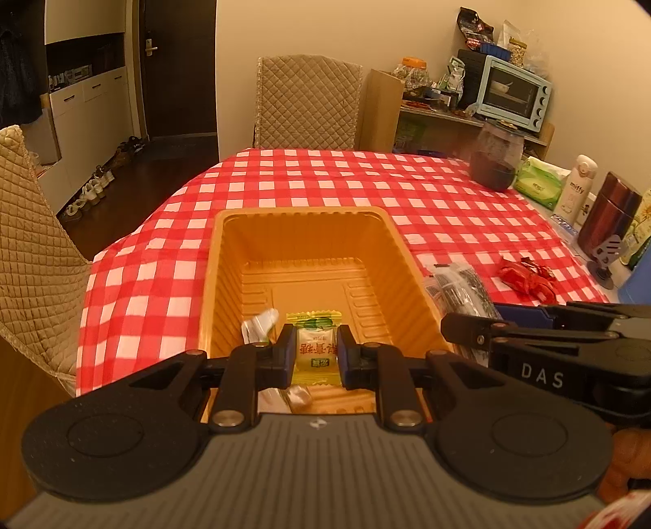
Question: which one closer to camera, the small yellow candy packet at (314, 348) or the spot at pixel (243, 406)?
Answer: I'd say the spot at pixel (243, 406).

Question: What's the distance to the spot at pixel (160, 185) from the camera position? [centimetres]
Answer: Estimated at 204.2cm.

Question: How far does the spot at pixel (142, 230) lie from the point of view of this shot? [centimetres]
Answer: Roughly 42.0cm.

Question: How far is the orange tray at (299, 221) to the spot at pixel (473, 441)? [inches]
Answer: Roughly 13.4in.

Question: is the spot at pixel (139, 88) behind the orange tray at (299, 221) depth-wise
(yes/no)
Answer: yes

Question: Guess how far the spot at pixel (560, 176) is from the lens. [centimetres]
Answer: 59.2cm, roughly.

